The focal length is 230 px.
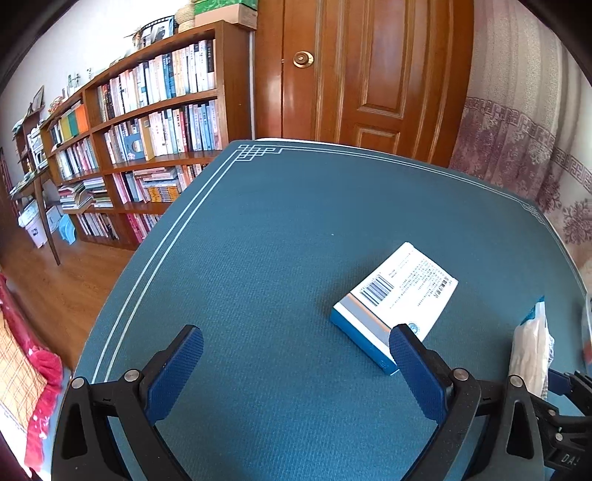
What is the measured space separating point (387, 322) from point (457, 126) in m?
0.988

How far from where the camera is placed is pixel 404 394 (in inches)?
4.96

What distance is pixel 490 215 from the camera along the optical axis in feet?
0.905

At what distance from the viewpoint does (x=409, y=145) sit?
77.4cm

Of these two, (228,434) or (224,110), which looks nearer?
(228,434)

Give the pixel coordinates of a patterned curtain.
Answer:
[518,148]

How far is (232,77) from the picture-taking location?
559 millimetres

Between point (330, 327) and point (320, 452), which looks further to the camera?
point (330, 327)

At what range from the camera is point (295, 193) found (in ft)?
0.915

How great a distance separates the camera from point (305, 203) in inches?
10.39

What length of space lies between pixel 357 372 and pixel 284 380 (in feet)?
0.163

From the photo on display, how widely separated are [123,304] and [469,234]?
0.406 m

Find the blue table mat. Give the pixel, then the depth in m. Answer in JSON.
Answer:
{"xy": [278, 241], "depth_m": 0.222}

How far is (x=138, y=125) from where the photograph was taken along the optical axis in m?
0.681

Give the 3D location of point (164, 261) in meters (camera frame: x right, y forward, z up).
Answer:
(-0.134, 0.201, -0.001)

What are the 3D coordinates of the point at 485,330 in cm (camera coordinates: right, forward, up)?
(17.7, 15.2, -6.6)

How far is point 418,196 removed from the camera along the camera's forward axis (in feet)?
0.946

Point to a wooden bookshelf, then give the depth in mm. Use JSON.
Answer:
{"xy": [148, 130], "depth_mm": 715}

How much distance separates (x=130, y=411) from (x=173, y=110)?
0.995 m

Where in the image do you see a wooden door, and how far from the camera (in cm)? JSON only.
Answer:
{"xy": [370, 74], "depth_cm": 60.1}

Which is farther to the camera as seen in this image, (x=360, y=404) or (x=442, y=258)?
(x=442, y=258)
